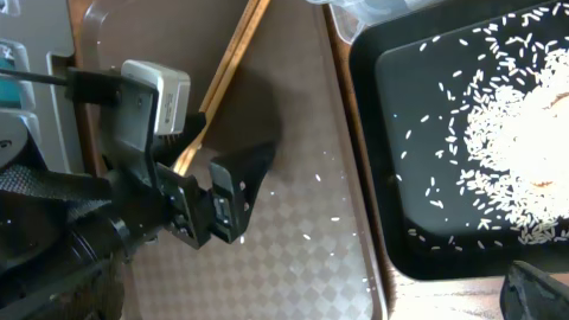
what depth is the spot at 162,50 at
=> 42.0 cm
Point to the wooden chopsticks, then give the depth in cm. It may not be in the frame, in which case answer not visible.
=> 237,39, 37.0 cm
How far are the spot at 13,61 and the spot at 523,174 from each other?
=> 50.5 cm
